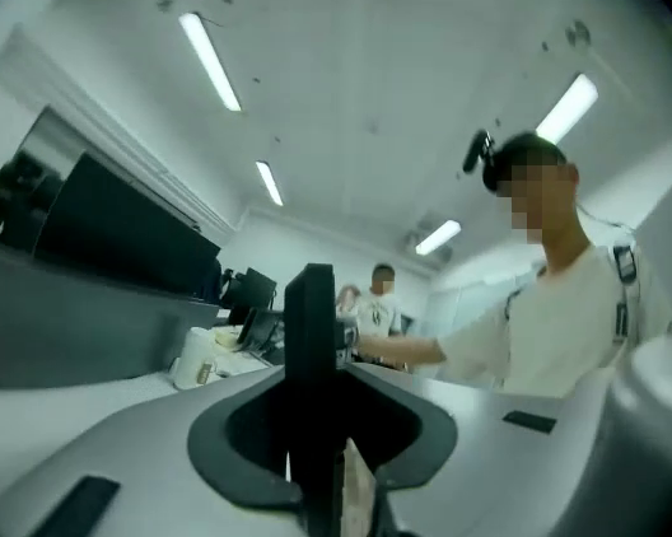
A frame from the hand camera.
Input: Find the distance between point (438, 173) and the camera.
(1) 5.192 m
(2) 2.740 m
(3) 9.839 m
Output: 2
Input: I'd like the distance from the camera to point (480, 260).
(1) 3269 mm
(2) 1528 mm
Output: 1
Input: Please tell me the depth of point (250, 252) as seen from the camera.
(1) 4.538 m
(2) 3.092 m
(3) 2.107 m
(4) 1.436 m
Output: 1
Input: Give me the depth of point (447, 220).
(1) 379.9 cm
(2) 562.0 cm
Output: 1
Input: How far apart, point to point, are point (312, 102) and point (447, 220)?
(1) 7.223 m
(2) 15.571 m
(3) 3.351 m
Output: 3
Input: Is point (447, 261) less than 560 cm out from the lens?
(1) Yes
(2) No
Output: 1
